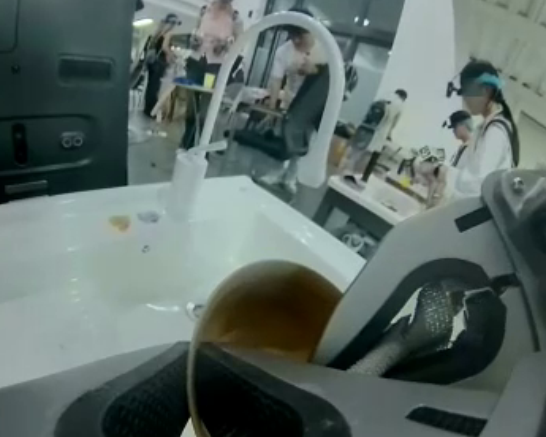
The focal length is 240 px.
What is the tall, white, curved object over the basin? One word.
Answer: Faucet
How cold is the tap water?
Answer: I can't tell the water's temperature from a photo.
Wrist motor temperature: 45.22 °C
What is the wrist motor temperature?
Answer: The wrist motor temperature is 45.22 °C.
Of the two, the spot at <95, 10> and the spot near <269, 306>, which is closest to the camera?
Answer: the spot near <269, 306>
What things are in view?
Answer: In view are a white sink with a faucet, a round brown container, a black cabinet-like object, parts of a gripper, tables and several people in the background.
